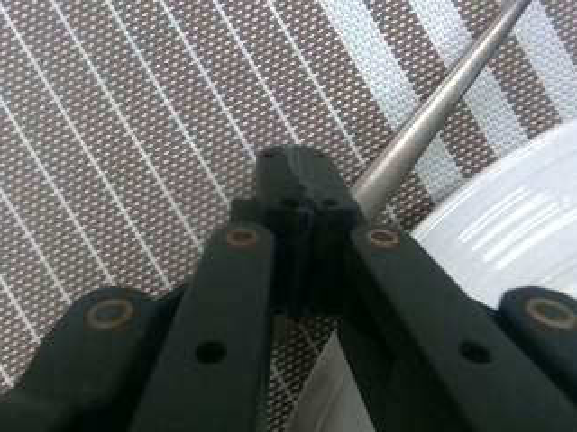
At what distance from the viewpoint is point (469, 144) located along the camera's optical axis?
112 millimetres

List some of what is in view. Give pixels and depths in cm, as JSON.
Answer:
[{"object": "striped placemat", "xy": [64, 135], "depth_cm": 9.7}]

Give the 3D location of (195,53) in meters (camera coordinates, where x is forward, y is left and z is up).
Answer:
(0.102, 0.025, 0.043)

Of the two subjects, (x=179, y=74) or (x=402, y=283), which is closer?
(x=402, y=283)

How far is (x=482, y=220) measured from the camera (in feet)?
0.256

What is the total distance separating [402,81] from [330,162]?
0.034m

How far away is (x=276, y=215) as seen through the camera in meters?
0.081

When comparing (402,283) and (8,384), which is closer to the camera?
(402,283)

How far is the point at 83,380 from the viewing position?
0.049m

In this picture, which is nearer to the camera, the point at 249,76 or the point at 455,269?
the point at 455,269

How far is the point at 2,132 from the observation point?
95 mm

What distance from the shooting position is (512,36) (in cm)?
11.3

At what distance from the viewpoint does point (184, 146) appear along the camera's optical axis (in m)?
0.102

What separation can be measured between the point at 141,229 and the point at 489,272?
0.083 m

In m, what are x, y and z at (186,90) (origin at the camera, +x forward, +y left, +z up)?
(0.102, 0.027, 0.033)

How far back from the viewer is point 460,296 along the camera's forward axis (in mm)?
64
